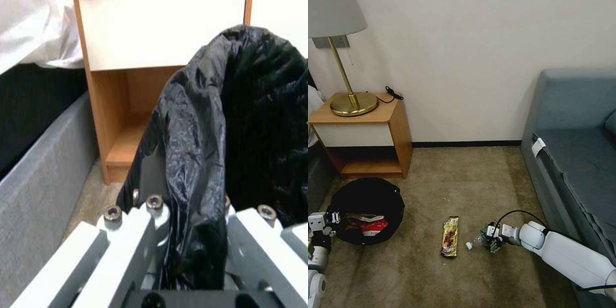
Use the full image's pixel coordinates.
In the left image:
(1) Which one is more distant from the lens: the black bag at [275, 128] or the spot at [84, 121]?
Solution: the spot at [84, 121]
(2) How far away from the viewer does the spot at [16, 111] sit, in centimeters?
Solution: 42.6 centimeters
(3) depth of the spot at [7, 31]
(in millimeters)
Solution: 316 millimeters
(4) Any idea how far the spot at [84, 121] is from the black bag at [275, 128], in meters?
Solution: 0.580 meters
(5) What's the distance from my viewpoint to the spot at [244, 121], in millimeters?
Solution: 190 millimeters
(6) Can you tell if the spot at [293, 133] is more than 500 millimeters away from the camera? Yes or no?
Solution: no
